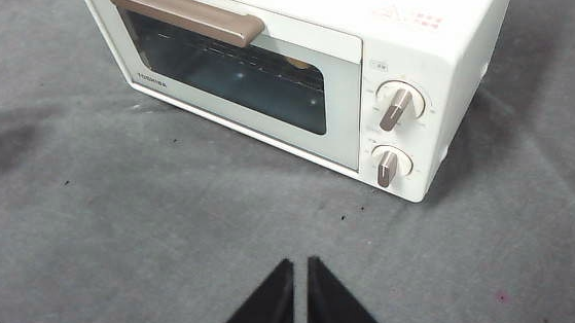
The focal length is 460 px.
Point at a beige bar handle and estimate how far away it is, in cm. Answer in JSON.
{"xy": [222, 25], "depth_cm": 35.4}
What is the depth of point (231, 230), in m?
0.463
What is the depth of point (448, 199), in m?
0.463
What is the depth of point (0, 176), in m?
0.524
